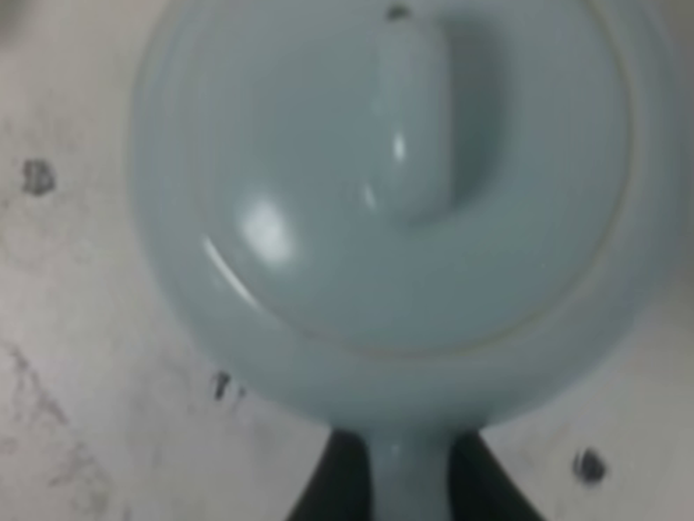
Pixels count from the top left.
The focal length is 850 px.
Q1. If I'm looking through this camera, how far away is the surface at (272, 499) in cm?
A1. 25.8 centimetres

Q2. How far away does the surface at (176, 382) sit from the point where this was shot in cm?
A2. 25.7 centimetres

Q3. So how far away from us is the surface at (183, 379) in this picture in cm?
A3. 25.6 centimetres

Q4. In this picture, how far from the camera is the surface at (80, 280) in cm?
A4. 25.6 centimetres

Q5. What's the distance from my viewpoint to the surface at (105, 67) in cm?
A5. 25.0 centimetres

Q6. Estimate depth: the surface at (228, 423). Measure in cm.
A6. 25.7 centimetres

Q7. From this vantage point, how far off is the surface at (651, 341) in cm?
A7. 24.4 centimetres

Q8. Tell me how far it is between the surface at (105, 67) and the surface at (80, 280). Measure in cm.
A8. 6.3 centimetres

